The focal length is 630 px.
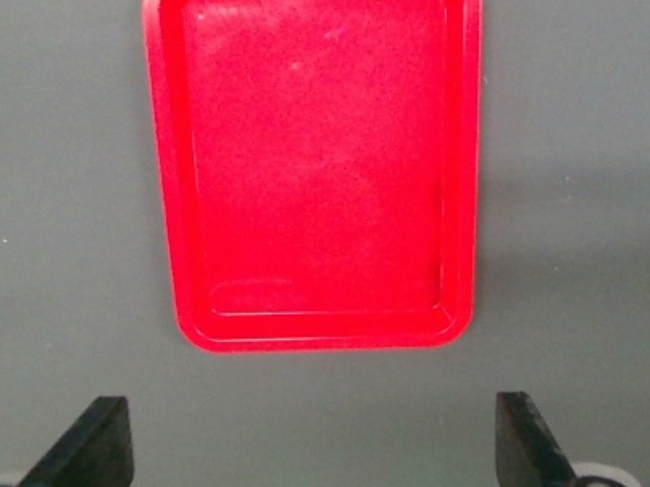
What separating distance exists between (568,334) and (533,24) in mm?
291

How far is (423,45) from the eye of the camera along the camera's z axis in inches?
19.89

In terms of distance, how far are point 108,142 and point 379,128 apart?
0.23 m

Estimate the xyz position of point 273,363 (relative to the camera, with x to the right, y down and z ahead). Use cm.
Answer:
(-4.9, 11.4, 61.1)

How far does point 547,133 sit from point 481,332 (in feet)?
0.65

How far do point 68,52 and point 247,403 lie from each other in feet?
1.18

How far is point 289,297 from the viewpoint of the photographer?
58.7cm

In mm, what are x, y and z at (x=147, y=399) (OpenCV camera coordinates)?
(-172, 150, 628)

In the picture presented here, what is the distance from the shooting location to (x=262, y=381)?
2.027ft

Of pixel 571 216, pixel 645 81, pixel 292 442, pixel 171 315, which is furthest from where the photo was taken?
pixel 292 442

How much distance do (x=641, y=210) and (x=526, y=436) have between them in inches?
19.46

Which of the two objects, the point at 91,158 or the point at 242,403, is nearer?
the point at 91,158

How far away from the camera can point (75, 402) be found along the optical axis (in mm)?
631

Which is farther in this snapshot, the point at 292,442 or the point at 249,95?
the point at 292,442

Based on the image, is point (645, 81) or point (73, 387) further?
point (73, 387)

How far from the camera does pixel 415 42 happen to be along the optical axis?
50.5 centimetres

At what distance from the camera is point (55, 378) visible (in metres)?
0.62

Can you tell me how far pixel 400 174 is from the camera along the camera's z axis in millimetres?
544

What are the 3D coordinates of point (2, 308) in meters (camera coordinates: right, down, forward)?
(-0.300, 0.060, 0.599)

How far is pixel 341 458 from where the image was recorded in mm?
646

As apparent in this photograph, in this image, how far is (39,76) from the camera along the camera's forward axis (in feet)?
1.72

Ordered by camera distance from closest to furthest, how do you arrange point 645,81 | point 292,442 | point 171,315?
point 645,81, point 171,315, point 292,442

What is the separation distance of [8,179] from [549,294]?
0.50m
